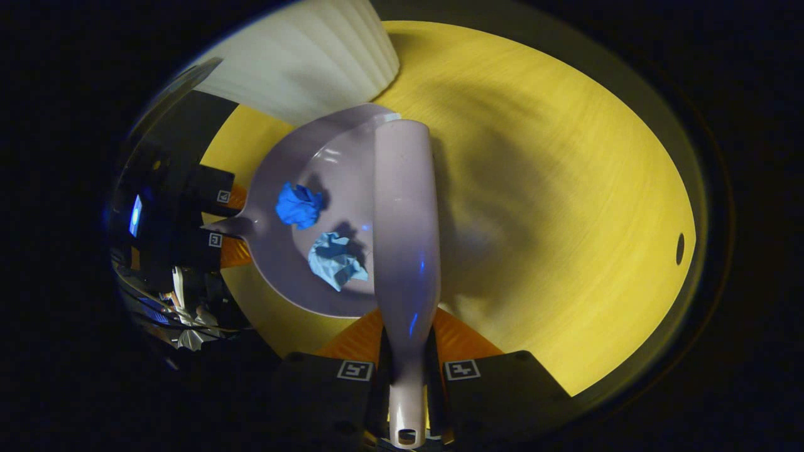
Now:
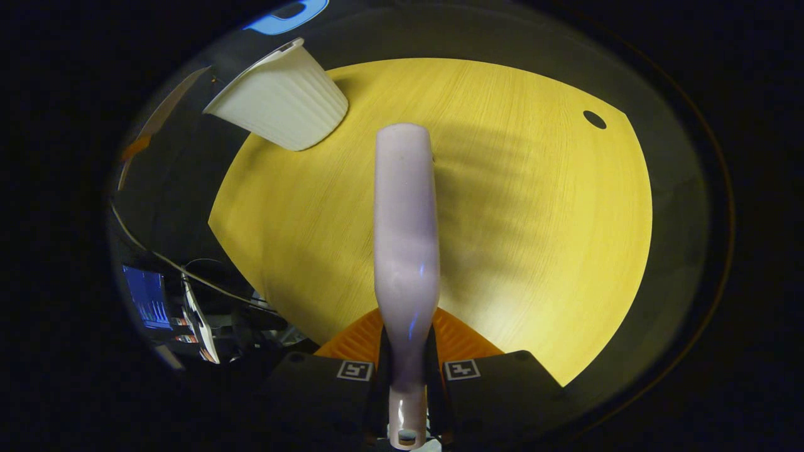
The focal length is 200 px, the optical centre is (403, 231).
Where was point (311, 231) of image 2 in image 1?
hidden
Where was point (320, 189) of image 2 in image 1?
hidden
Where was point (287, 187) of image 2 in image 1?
hidden
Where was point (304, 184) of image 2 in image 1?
hidden
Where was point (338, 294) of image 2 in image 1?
hidden
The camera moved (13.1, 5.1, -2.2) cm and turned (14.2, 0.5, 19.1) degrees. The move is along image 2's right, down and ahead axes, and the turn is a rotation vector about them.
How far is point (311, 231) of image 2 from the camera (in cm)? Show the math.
Same point in image 1: hidden, so can't triangulate
Depth by eye ≈ 25.1 cm
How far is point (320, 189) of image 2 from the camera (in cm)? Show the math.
Same point in image 1: hidden, so can't triangulate
Depth by eye ≈ 25.3 cm
